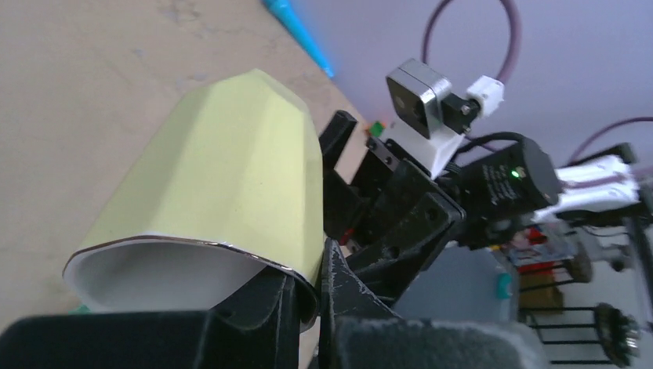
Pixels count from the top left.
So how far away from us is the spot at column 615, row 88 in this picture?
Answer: The camera is 60.9 cm from the spot at column 615, row 88.
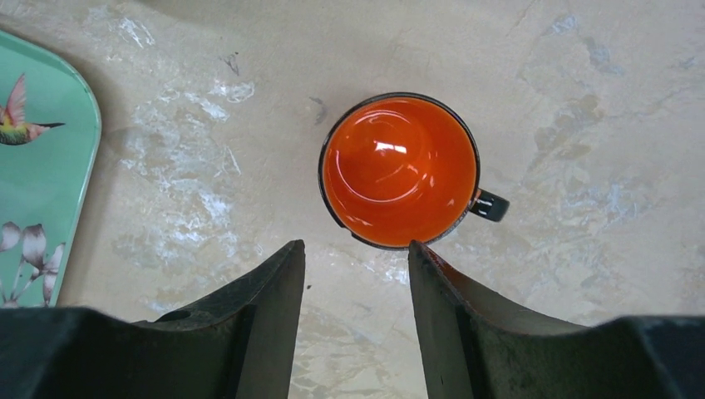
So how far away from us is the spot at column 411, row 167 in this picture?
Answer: The camera is 28.0 cm from the spot at column 411, row 167.
